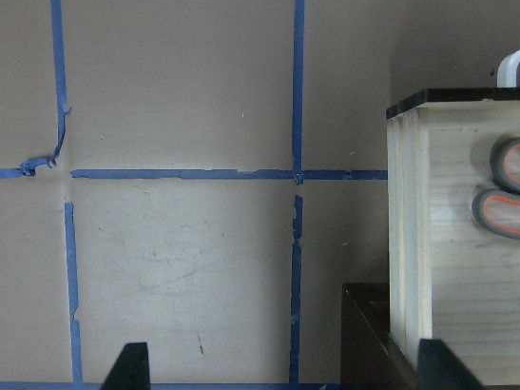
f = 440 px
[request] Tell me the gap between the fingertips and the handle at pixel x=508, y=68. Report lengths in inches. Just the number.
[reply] 11
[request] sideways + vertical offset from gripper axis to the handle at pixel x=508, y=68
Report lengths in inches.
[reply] right 7, then up 5
